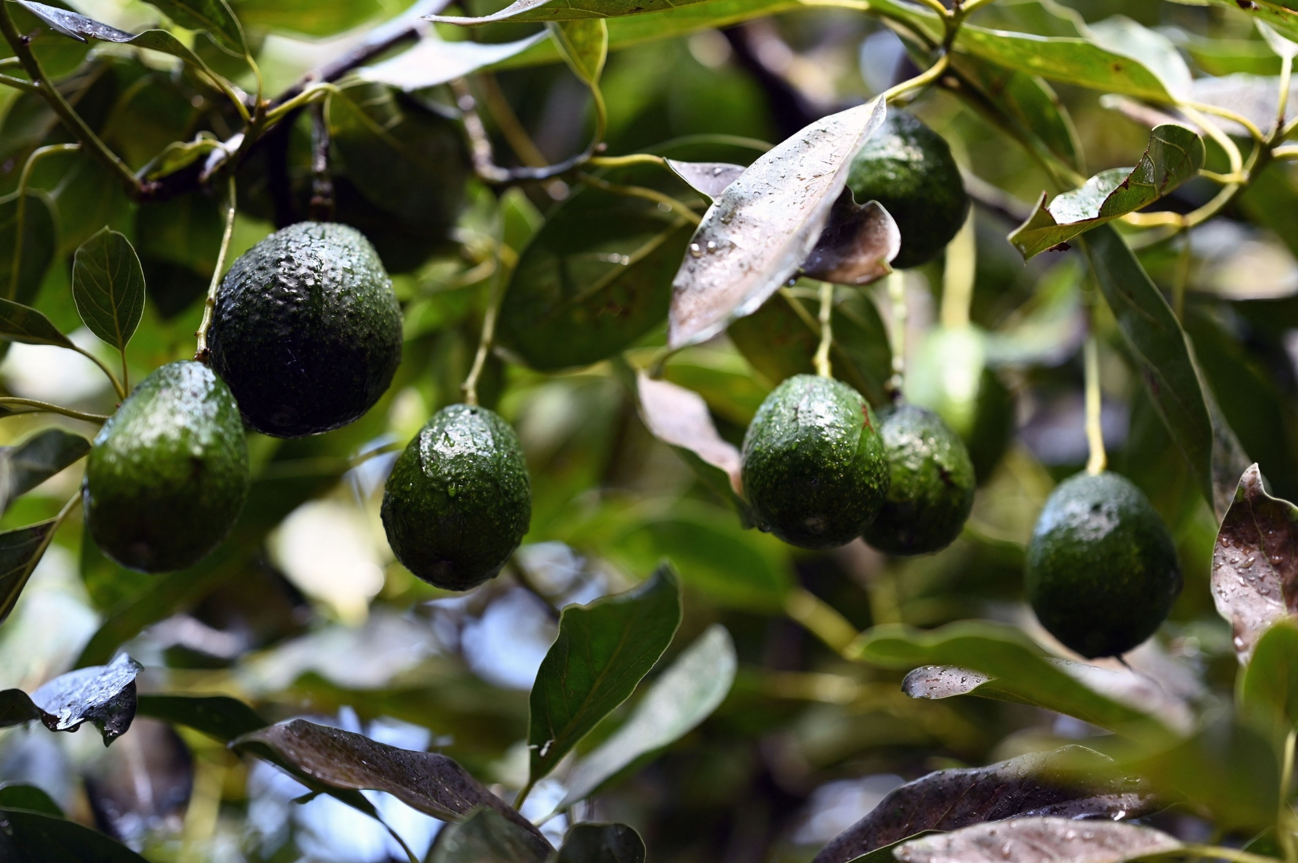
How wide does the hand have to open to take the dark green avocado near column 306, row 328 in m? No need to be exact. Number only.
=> 0.07
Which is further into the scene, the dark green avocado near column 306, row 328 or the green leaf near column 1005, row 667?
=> green leaf
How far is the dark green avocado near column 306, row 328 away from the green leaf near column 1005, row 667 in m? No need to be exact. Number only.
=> 0.36
